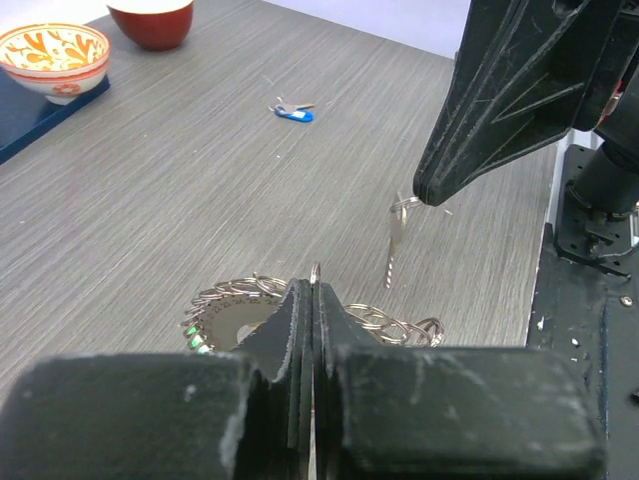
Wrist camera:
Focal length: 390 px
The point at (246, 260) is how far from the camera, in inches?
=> 13.5 inches
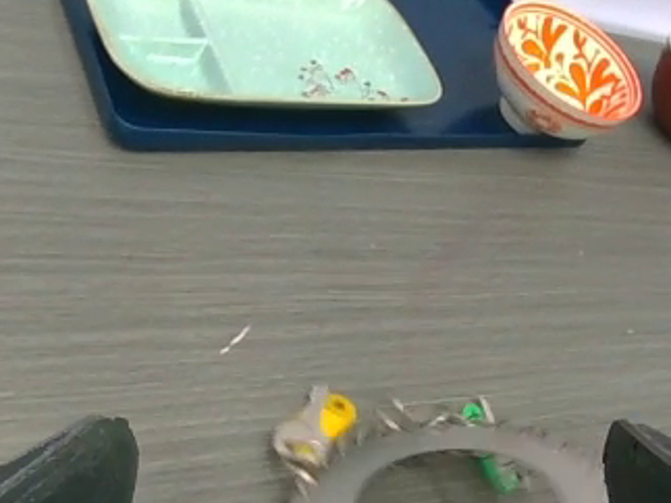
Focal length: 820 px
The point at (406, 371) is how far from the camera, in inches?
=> 16.6 inches
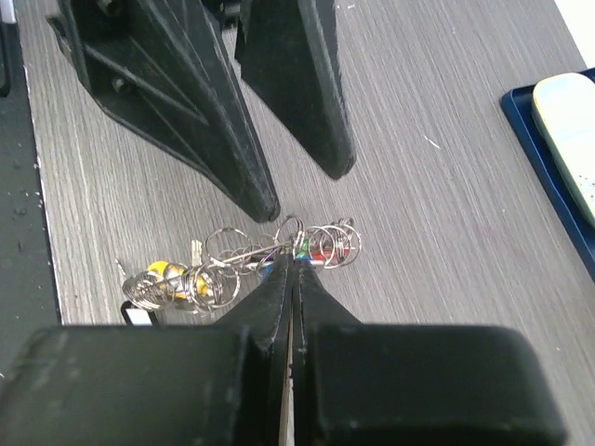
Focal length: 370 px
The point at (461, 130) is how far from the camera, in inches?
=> 16.4 inches
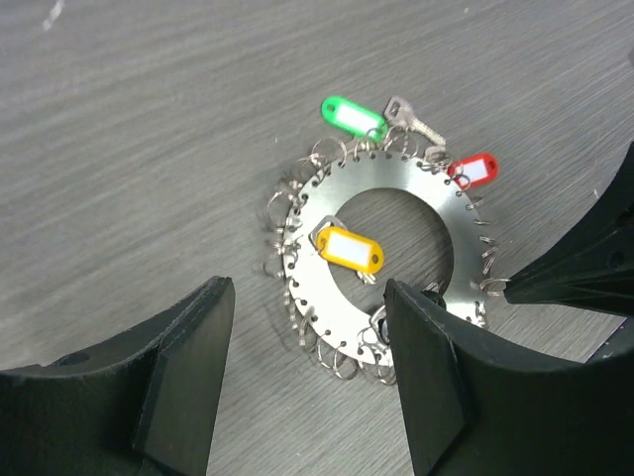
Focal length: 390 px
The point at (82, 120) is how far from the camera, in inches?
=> 8.5 inches
